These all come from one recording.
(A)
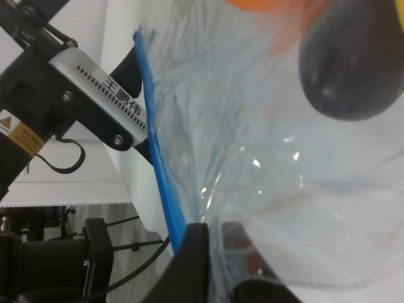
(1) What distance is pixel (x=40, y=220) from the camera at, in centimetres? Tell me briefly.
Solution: Approximately 396 cm.
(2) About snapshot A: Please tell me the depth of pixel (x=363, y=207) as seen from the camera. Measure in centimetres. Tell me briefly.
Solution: Estimated at 21 cm.
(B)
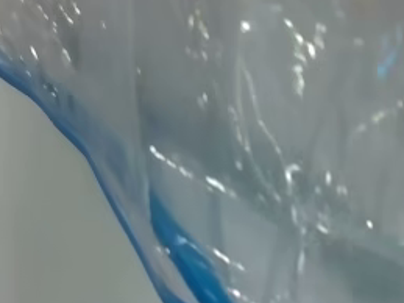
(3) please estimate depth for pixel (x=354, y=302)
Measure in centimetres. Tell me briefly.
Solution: Around 21 cm.
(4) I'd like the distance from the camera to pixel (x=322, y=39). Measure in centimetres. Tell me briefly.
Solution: About 22 cm.
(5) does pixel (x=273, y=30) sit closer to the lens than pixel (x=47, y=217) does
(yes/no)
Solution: Yes
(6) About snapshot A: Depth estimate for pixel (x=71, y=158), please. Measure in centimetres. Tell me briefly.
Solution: It's roughly 144 cm from the lens.
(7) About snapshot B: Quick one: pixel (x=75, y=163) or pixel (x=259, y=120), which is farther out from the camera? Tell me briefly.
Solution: Pixel (x=75, y=163) lies farther out.
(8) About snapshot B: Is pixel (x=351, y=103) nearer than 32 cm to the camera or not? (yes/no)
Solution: Yes
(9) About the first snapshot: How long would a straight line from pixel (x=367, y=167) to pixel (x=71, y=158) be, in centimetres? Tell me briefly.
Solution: Somewhere around 135 cm.
